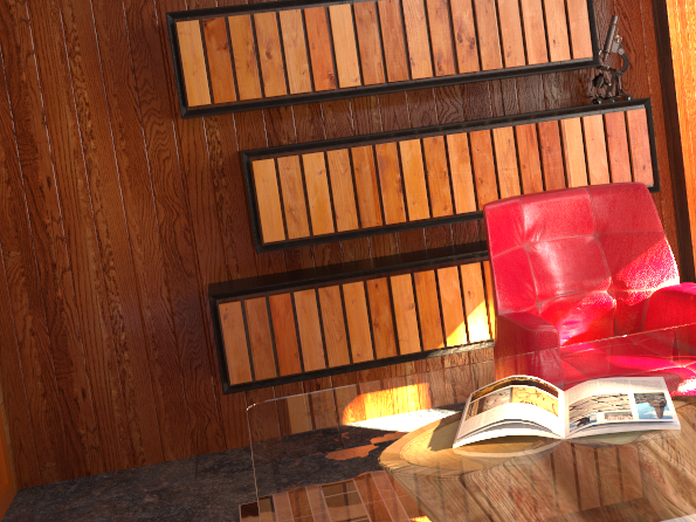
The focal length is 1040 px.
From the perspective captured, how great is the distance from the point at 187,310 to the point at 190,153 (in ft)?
2.07

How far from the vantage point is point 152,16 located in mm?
4113

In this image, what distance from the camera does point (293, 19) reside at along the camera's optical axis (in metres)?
3.87

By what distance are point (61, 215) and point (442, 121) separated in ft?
5.16

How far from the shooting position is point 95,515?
12.5ft

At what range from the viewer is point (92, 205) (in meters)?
4.17

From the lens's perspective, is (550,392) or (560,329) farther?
(560,329)

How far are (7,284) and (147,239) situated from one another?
1.82 feet

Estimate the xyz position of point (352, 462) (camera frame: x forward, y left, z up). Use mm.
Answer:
(1972, -11, -377)

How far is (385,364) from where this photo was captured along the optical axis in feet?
13.4

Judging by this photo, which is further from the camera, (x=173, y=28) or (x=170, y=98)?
(x=170, y=98)

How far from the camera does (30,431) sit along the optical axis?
4.25 m

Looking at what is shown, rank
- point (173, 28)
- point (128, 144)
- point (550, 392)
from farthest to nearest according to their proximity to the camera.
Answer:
point (128, 144) > point (173, 28) > point (550, 392)

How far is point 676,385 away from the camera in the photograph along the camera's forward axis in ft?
7.00

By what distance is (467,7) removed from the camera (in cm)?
394

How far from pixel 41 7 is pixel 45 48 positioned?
156mm

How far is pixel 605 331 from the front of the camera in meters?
3.36

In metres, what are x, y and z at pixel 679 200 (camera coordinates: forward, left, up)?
(4.48, -1.46, 0.26)

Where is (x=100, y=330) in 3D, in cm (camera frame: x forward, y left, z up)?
(423, 98, -27)

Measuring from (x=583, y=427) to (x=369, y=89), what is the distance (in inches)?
90.5

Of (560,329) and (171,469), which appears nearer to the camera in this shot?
(560,329)

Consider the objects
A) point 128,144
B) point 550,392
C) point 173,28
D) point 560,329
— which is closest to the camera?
point 550,392

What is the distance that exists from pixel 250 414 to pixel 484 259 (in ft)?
6.19
